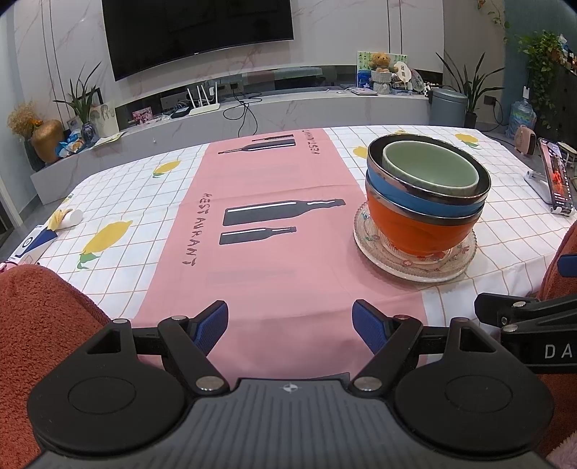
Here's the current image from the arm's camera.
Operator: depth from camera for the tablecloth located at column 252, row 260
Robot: 30.6 centimeters
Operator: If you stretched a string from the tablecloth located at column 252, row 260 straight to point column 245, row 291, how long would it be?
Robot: 4.7 centimeters
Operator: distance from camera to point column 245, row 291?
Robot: 27.0 centimeters
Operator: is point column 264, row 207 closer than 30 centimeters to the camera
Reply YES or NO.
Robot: NO
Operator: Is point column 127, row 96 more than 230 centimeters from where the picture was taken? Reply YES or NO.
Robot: NO
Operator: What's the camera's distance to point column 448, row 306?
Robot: 22.7 centimeters
